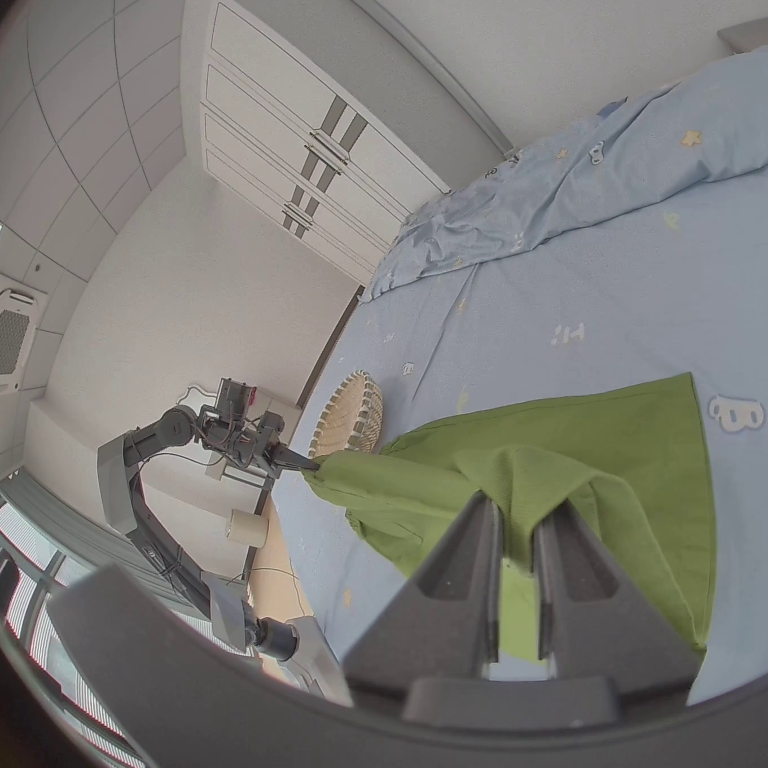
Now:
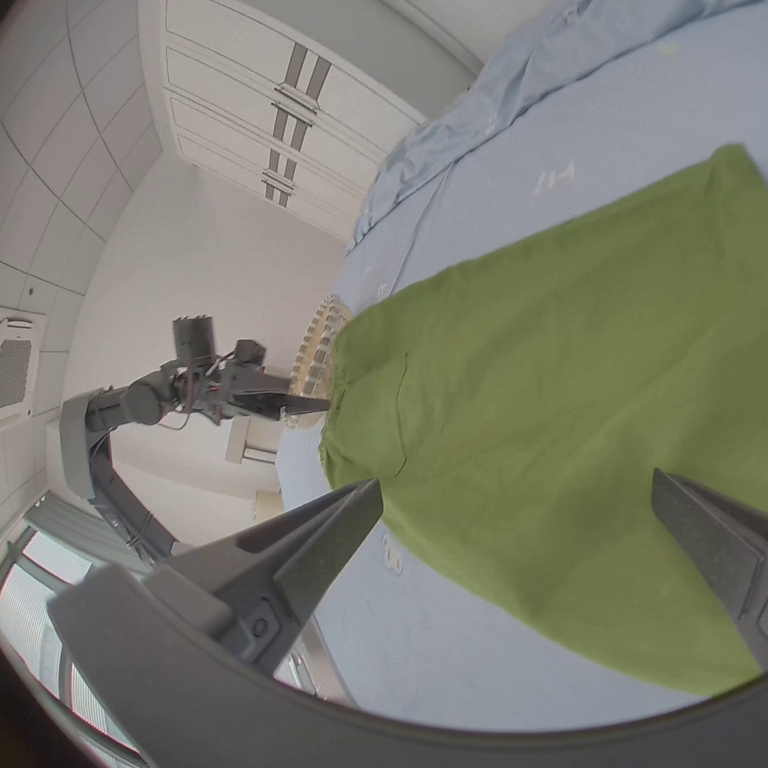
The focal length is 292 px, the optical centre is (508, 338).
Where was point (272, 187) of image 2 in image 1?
[291, 219]
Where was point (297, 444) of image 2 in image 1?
[306, 485]
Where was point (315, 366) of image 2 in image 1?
[354, 438]
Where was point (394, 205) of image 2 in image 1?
[417, 279]
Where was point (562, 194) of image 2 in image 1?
[572, 353]
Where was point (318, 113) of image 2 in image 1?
[348, 163]
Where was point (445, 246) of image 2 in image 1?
[473, 356]
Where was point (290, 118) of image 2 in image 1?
[321, 162]
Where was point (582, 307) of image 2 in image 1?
[578, 459]
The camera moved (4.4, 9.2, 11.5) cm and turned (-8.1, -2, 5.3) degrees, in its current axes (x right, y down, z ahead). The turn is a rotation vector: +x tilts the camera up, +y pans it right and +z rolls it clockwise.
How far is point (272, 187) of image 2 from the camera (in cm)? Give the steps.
In image 1: (291, 219)
Lens distortion: too large to triangulate
Estimated depth ≈ 157.2 cm
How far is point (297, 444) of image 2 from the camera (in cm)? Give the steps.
In image 1: (306, 485)
Lens distortion: too large to triangulate
Estimated depth ≈ 68.2 cm
